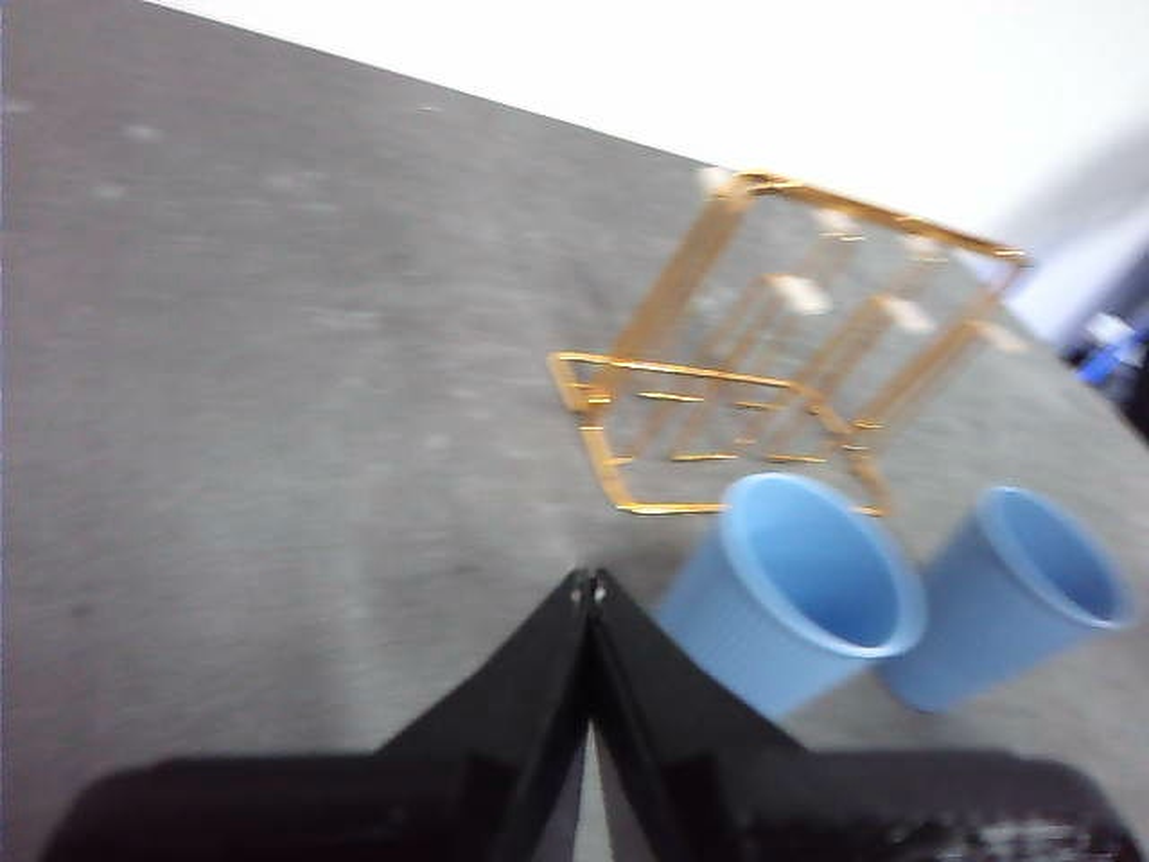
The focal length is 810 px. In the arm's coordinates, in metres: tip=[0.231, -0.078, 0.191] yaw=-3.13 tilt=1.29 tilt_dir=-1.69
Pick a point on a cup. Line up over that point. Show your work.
Cup: pixel (823, 593)
Spot straight below the gripper: below the picture
Offset right in the picture ≈ 0.159 m
Offset up in the picture ≈ 0.142 m
Picture right, in the arm's axes = (cos(yaw), sin(yaw)) = (cos(-3.13), sin(-3.13)) = (-1.000, -0.012)
Picture up, in the arm's axes = (-sin(yaw), cos(yaw)) = (0.012, -1.000)
Move = offset right × picture right + offset up × picture up = 0.159 × (-1.000, -0.012) + 0.142 × (0.012, -1.000) = (-0.157, -0.144) m
New position = tip + move = (0.231, -0.078) + (-0.157, -0.144) = (0.074, -0.222) m
Distance to move = √((-0.157)² + (-0.144)²) = 0.213 m
Lined up already (within 0.02 m)? 0.213 ≥ 0.02, so no
